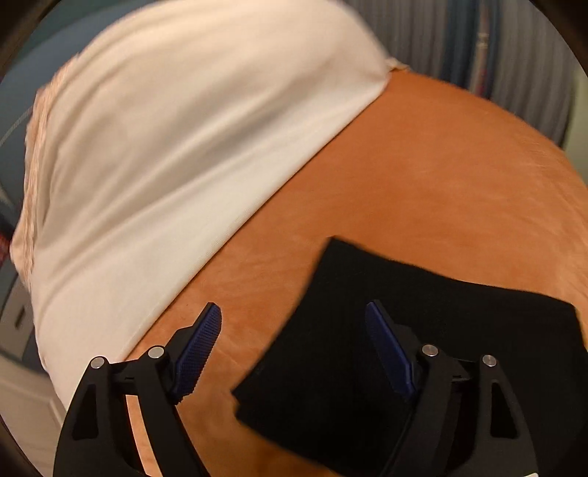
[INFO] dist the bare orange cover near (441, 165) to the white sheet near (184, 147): 0.448 m.
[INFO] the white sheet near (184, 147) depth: 0.260 m.
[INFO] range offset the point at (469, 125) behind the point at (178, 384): 0.445 m.
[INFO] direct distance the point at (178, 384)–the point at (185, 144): 0.291 m.
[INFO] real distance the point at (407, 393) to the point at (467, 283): 0.220 m.
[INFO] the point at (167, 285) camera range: 0.231 m.
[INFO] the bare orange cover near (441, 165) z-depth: 0.360 m.
